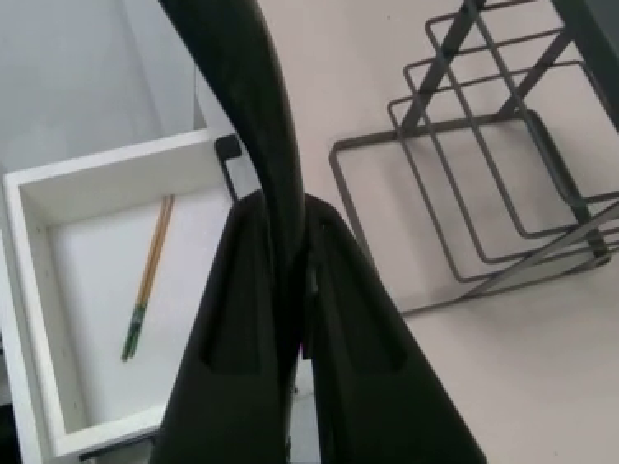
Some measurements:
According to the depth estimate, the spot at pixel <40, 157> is 1.118 m from the camera.
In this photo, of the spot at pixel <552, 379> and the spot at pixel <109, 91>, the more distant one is the spot at pixel <109, 91>.
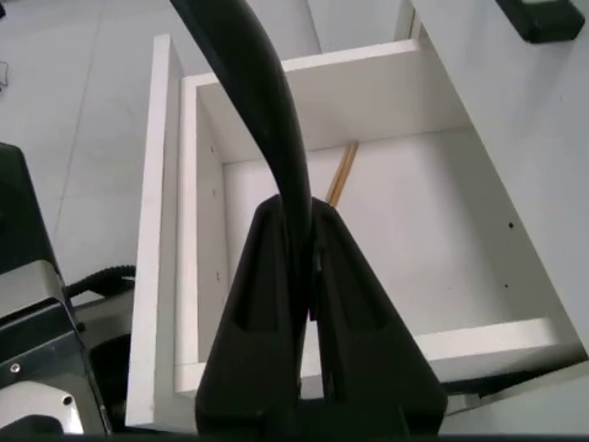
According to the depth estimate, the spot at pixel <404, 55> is 0.437 m from the camera.
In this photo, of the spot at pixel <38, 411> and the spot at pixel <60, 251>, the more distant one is the spot at pixel <60, 251>.
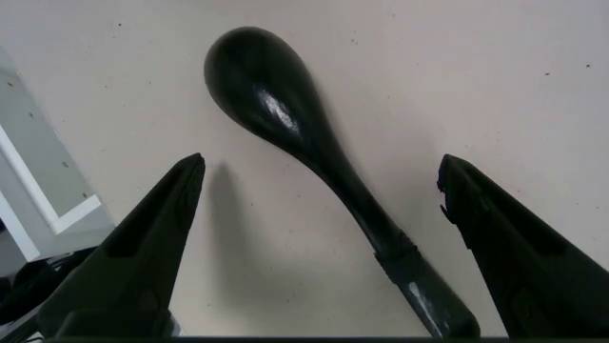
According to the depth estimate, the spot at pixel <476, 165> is 0.144 m from the camera.
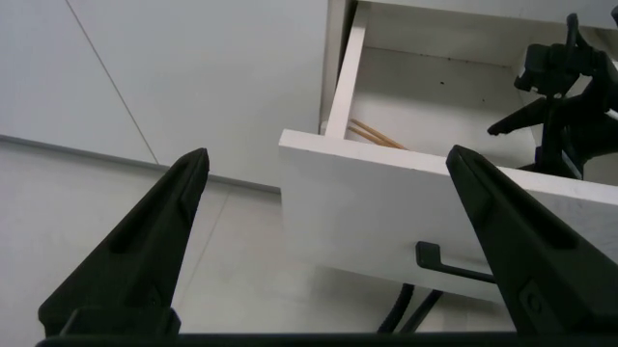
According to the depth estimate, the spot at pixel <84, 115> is 0.650 m from the camera.
